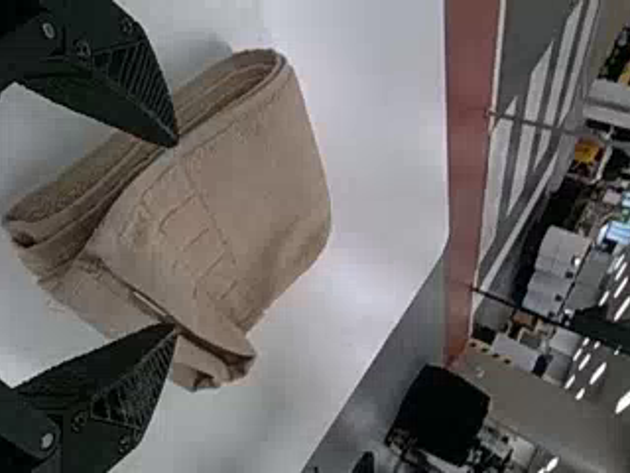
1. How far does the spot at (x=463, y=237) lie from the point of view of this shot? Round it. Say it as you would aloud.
Three hundred ninety-seven centimetres
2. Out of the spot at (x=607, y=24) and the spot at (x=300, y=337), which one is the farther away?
The spot at (x=607, y=24)
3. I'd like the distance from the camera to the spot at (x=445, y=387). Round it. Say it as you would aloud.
Three hundred eighty-three centimetres
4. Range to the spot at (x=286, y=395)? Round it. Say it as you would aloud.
Fifty-five centimetres
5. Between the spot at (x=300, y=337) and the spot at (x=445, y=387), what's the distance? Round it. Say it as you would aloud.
Three hundred seventy-four centimetres
